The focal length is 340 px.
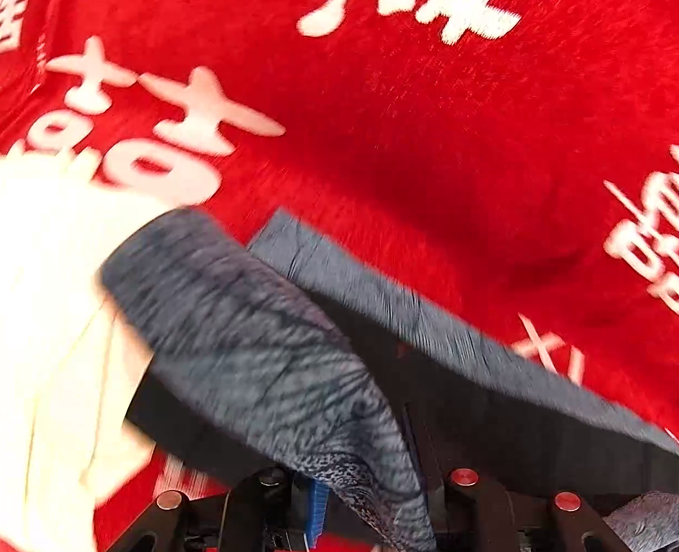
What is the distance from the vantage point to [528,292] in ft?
1.050

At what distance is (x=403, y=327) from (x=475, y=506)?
0.217 m

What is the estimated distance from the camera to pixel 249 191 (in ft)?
0.975

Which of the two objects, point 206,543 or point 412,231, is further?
point 412,231

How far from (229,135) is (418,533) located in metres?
0.361

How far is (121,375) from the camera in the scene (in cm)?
18.2

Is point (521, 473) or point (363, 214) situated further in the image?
point (363, 214)

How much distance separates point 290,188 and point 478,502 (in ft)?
0.972

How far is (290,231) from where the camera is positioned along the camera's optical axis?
0.276m

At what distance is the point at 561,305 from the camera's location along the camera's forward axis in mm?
317

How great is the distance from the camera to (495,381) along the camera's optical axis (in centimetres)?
27.0

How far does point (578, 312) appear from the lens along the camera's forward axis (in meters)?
0.315

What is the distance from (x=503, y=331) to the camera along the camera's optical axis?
0.310 m

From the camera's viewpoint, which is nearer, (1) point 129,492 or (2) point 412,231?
(1) point 129,492

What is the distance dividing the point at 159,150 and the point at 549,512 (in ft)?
1.264

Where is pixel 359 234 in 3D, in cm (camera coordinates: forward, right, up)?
(30.9, 1.8, 3.8)

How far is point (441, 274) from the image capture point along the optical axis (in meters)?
0.321

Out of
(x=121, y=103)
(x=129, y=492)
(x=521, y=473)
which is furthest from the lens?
(x=121, y=103)

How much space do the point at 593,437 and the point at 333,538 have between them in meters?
0.289

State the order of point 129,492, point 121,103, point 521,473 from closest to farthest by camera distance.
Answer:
point 129,492
point 521,473
point 121,103

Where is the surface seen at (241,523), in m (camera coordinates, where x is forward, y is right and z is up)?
(0.054, -0.022, -0.050)

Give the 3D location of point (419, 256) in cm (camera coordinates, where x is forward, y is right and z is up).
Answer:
(32.0, 7.7, 2.0)

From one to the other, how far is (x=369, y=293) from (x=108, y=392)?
0.212m
